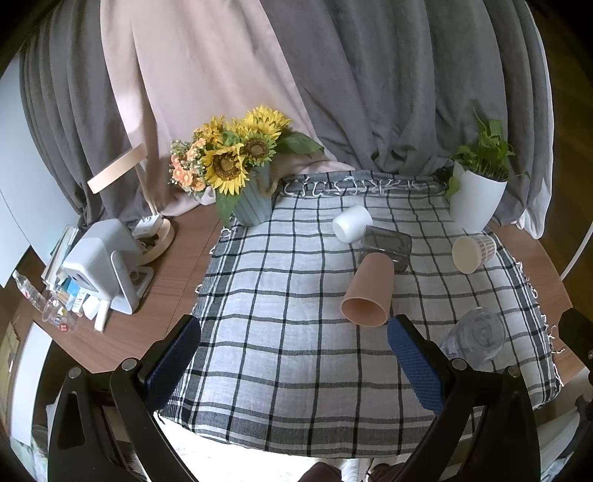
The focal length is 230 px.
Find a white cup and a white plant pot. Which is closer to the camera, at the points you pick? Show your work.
White cup: pixel (348, 225), depth ≈ 43.5 cm
White plant pot: pixel (474, 203), depth ≈ 37.9 cm
Comparison: 37.9 < 43.5
Closer: white plant pot
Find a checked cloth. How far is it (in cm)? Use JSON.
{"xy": [281, 373], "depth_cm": 30.4}
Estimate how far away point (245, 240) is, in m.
0.53
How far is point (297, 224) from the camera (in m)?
0.54
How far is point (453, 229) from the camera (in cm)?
44.7
